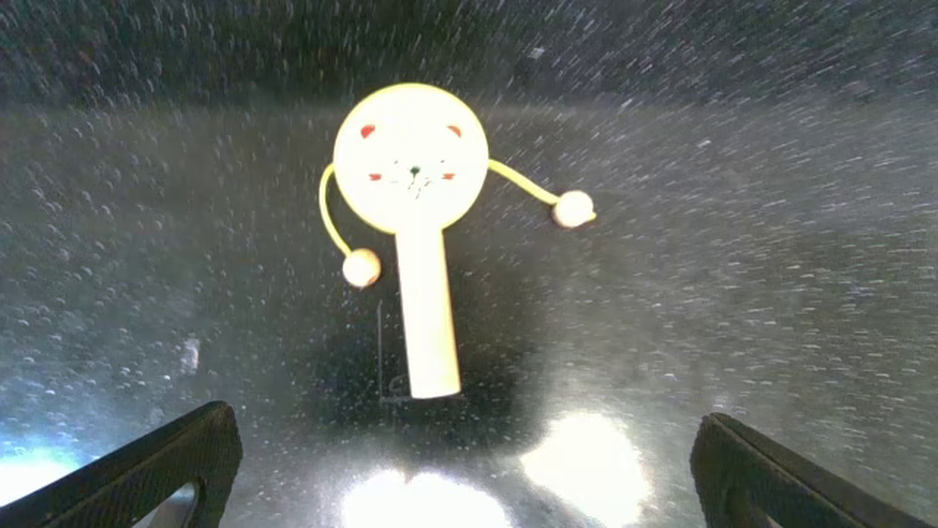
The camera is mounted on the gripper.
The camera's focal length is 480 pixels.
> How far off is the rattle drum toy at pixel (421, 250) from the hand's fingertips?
60 millimetres
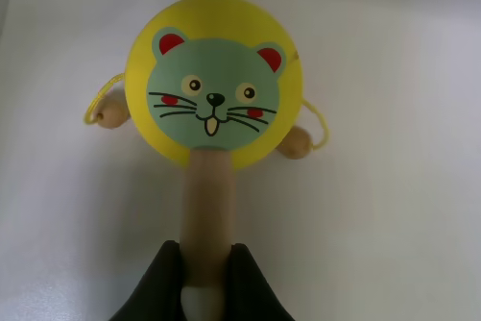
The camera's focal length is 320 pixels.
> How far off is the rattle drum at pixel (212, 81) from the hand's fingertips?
52 millimetres
